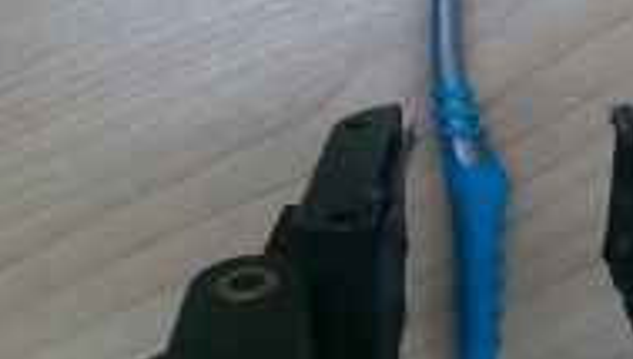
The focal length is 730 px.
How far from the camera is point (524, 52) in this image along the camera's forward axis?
0.128m

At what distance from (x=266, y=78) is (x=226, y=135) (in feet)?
0.043

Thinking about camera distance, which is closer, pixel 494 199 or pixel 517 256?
pixel 494 199

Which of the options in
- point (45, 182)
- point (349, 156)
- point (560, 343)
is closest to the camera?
point (349, 156)

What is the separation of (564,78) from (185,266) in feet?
0.260

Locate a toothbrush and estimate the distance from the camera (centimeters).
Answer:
(467, 139), 10.6 centimeters

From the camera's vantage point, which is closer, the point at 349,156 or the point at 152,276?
the point at 349,156

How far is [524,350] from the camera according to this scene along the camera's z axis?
0.129 metres

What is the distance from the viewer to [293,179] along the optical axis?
0.139 metres

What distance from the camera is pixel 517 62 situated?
0.422 ft

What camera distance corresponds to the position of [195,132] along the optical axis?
14.4cm

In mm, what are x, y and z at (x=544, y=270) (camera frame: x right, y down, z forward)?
(41, 16, 128)

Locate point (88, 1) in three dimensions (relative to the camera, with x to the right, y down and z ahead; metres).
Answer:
(-0.044, -0.035, 0.148)

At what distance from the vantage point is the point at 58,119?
0.150 meters

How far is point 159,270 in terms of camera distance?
14.5 centimetres

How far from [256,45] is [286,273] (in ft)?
0.250

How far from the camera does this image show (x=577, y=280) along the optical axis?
0.127 metres
